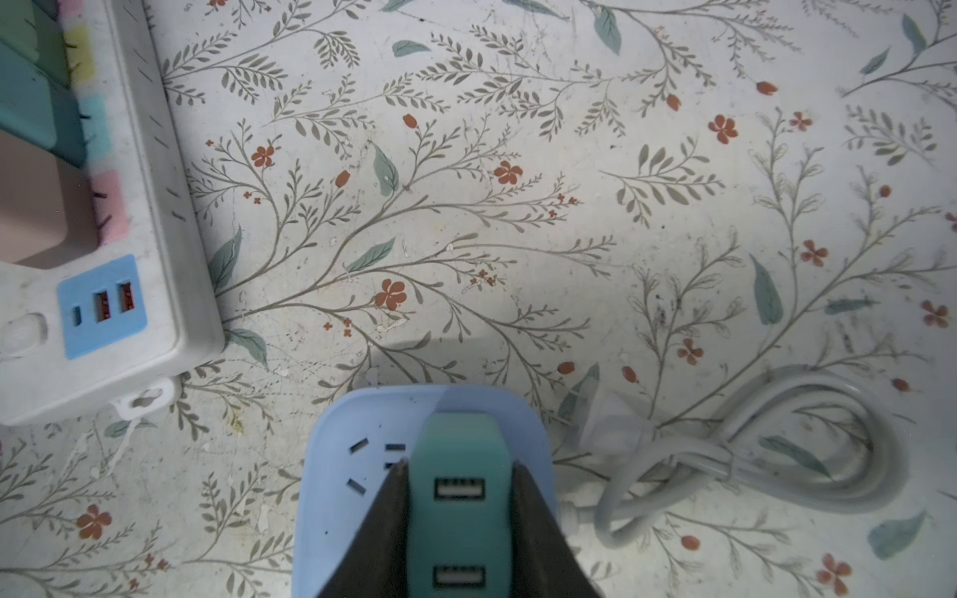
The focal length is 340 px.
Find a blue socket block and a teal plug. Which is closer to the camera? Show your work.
Blue socket block: pixel (101, 297), depth ≈ 14.5 cm
Teal plug: pixel (460, 464), depth ≈ 7.9 cm
Comparison: 7.9 < 14.5
Closer: teal plug
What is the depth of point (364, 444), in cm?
12.8
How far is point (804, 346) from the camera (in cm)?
16.7
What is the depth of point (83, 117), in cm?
16.2
